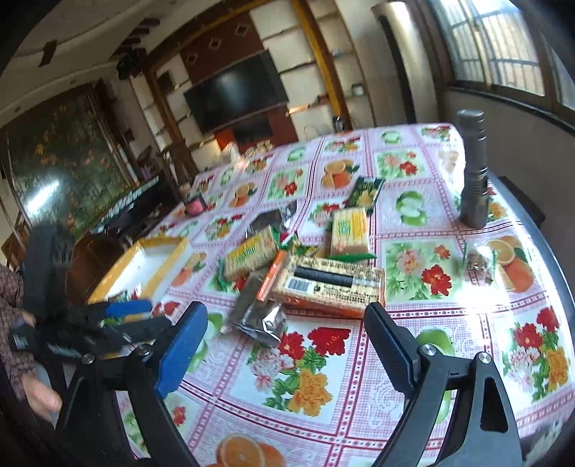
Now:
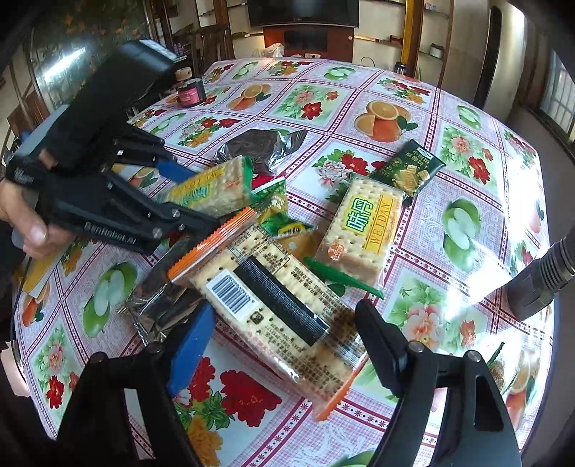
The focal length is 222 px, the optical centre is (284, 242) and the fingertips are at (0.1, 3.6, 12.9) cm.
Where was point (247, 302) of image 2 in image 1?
[308, 284]
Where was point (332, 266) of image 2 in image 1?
[342, 255]
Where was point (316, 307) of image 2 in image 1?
[342, 271]
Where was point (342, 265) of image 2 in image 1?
[346, 252]
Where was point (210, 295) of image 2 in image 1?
[288, 291]
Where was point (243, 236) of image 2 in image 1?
[289, 260]
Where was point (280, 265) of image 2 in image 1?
[313, 264]
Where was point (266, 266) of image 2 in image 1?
[307, 267]
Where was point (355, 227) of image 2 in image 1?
[345, 232]
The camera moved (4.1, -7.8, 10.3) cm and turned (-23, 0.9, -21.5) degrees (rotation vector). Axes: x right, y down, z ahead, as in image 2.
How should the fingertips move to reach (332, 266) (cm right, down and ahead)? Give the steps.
Match in image 1: (342, 255)
Lens distortion: small
Corrected for the turn = (342, 255) rotated by (23, -0.9, 21.5) degrees = (348, 186)
Shift in y = 186 − 266 = -80 px
Pixels from centre = 186 − 242 = -56 px
Depth = (focal length × move down − pixels from centre × move ahead) / shift = (222 × (-7.8) − (-56) × 10.3) / (-80) = (-1731.6 − (-576.8)) / (-80) = -1154.8 / (-80) = 14.4 cm
Right of the camera = (x − centre x) × depth / focal length = (332 − 284) × 14.4 / 222 = 3.1 cm
Down from the camera = (y − centre y) × depth / focal length = (266 − 242) × 14.4 / 222 = 1.6 cm
Offset = (right, down, depth) − fingertips = (3.1, 1.6, 14.4) − (0.1, 3.6, 12.9) = (3.0, -2.0, 1.5) cm
Would closing now pinch that exact spot? no
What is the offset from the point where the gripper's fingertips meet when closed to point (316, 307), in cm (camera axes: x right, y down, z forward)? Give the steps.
Match in image 1: (342, 271)
Lens distortion: small
Corrected for the turn = (342, 271) rotated by (23, -0.9, 21.5) degrees = (341, 202)
Shift in y = 202 − 307 = -105 px
Pixels from centre = 202 − 242 = -40 px
Depth = (focal length × move down − pixels from centre × move ahead) / shift = (222 × (-7.8) − (-40) × 10.3) / (-105) = (-1731.6 − (-412)) / (-105) = -1319.6 / (-105) = 12.6 cm
Right of the camera = (x − centre x) × depth / focal length = (316 − 284) × 12.6 / 222 = 1.8 cm
Down from the camera = (y − centre y) × depth / focal length = (307 − 242) × 12.6 / 222 = 3.7 cm
Offset = (right, down, depth) − fingertips = (1.8, 3.7, 12.6) − (0.1, 3.6, 12.9) = (1.7, 0.1, -0.3) cm
Would closing now pinch that exact spot? yes
